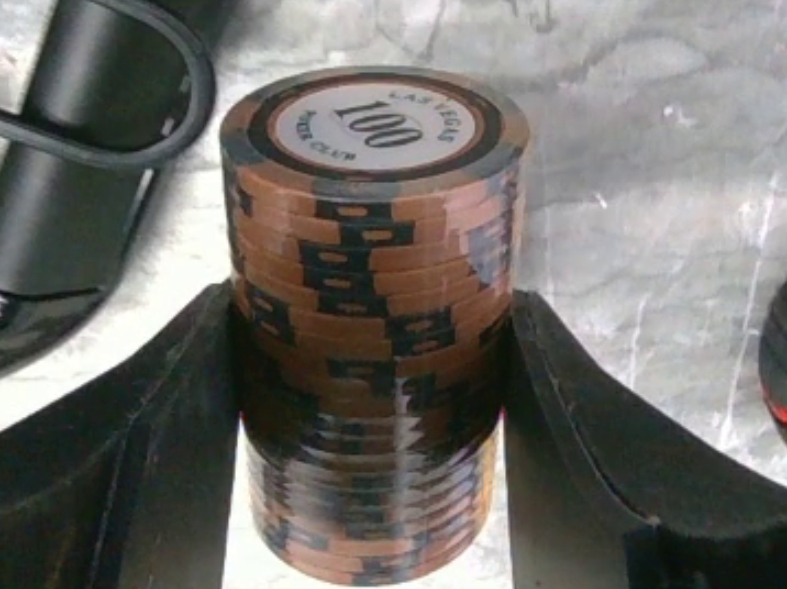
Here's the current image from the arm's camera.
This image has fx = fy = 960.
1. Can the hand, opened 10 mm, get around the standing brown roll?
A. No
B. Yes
A
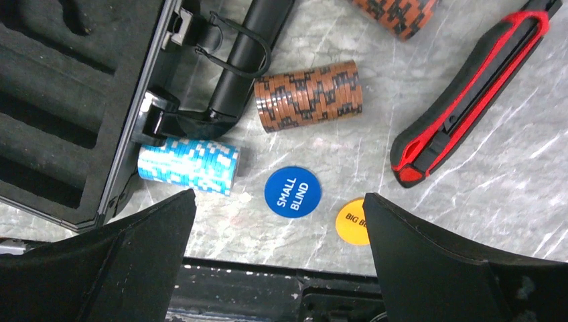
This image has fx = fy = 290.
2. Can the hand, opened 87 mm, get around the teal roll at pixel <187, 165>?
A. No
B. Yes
B
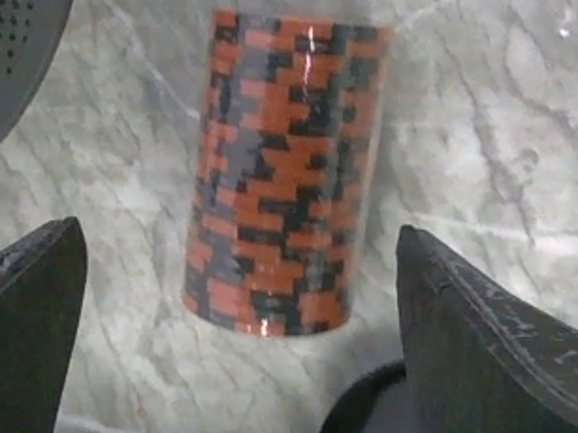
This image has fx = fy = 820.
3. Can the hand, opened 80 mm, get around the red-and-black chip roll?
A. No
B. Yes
B
